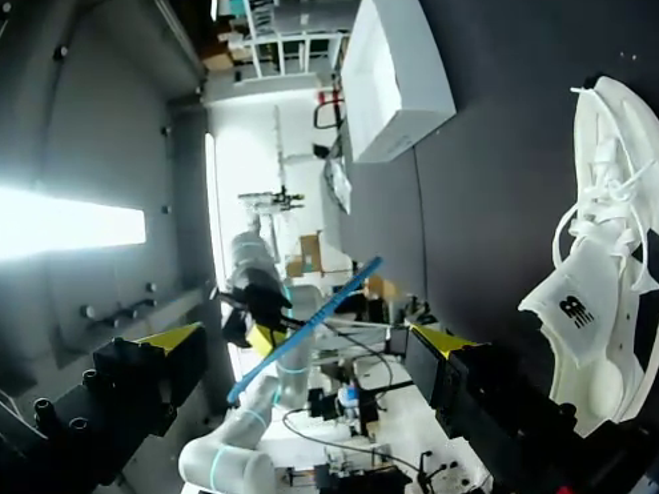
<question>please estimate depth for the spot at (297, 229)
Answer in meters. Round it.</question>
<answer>4.46 m.</answer>
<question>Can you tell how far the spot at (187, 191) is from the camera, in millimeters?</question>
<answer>4321 mm.</answer>
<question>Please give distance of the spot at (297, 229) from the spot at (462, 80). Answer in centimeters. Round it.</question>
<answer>418 cm.</answer>
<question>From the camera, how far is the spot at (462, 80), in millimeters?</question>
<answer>343 mm.</answer>
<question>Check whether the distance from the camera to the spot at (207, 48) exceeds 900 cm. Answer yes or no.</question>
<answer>No.</answer>
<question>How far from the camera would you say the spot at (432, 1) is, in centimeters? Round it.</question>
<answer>33 cm.</answer>
